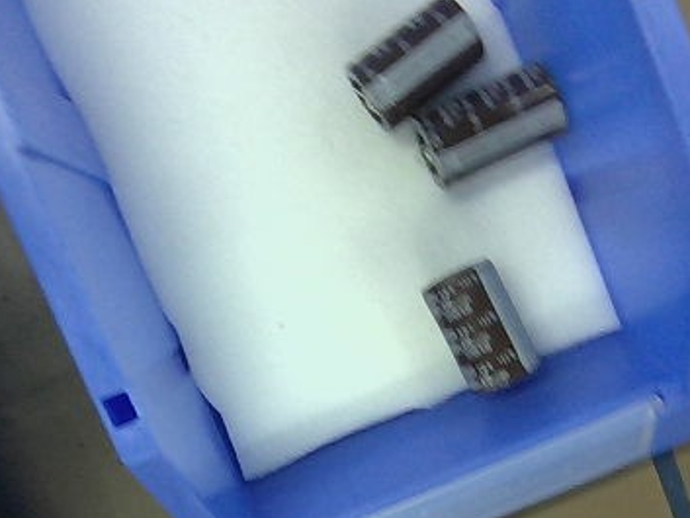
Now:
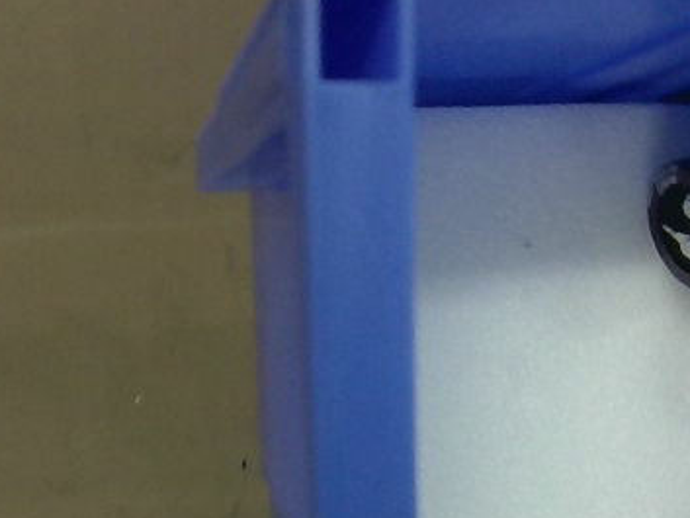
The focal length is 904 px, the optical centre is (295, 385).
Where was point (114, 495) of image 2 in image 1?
out of view
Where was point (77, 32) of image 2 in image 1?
out of view
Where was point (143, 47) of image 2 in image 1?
out of view
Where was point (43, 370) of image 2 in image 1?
out of view
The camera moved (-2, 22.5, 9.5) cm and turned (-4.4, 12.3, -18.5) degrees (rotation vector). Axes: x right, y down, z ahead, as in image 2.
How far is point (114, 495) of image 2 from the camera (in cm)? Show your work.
Match in image 1: out of view, so can't triangulate
Depth ≈ 37.8 cm
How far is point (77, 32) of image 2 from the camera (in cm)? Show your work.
Match in image 1: out of view, so can't triangulate
Depth ≈ 33.2 cm
